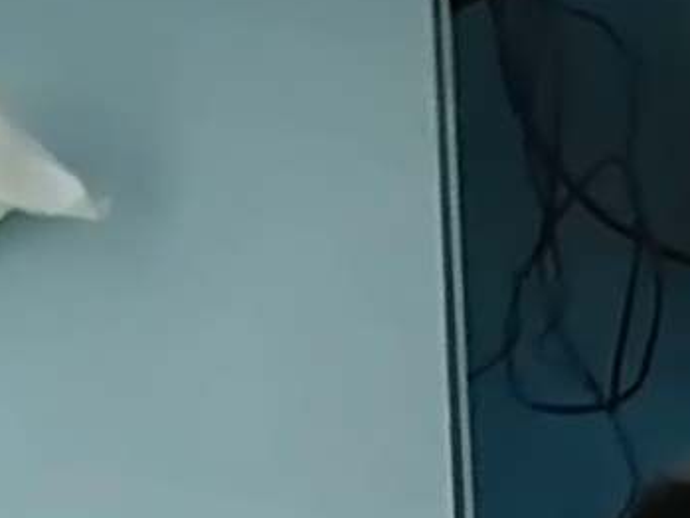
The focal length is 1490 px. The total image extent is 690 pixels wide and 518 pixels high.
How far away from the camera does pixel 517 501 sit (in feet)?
3.513

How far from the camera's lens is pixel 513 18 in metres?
0.834

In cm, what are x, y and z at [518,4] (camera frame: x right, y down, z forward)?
(9.8, -14.3, 83.1)

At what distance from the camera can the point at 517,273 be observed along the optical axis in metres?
0.965

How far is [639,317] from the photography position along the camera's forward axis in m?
0.785

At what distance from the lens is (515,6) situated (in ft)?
2.729

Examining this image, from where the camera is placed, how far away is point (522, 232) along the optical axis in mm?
945

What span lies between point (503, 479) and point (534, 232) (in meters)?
0.214

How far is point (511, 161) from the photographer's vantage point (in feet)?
3.002

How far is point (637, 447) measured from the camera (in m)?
0.998

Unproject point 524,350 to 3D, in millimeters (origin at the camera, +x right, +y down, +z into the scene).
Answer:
(118, 60, 977)

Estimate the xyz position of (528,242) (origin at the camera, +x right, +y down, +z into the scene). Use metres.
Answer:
(0.118, -0.011, 0.951)

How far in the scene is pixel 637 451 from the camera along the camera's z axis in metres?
0.999
